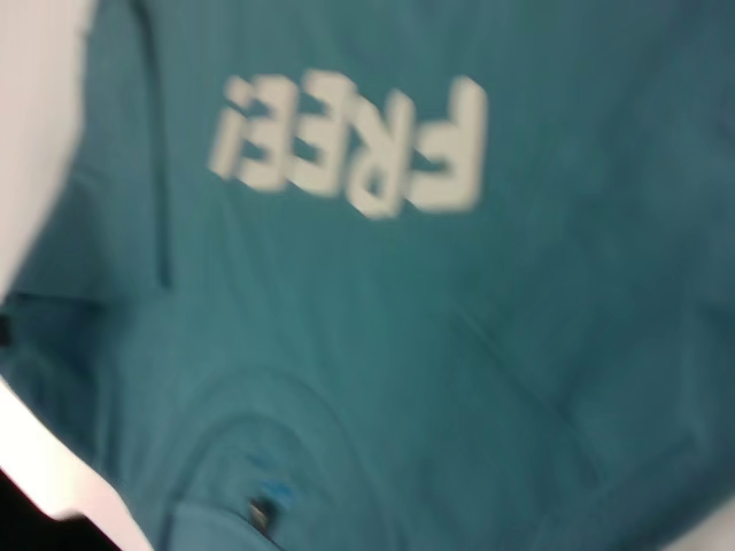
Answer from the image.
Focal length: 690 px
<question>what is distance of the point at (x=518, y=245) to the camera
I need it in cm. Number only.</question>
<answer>26.3</answer>
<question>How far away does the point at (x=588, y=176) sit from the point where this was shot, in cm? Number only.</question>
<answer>24.6</answer>
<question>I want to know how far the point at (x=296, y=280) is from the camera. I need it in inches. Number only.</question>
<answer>13.3</answer>
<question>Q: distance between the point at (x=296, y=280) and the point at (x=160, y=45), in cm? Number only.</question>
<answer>18.6</answer>
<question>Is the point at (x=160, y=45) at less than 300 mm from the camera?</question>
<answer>No</answer>
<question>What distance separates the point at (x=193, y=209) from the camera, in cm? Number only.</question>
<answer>39.5</answer>
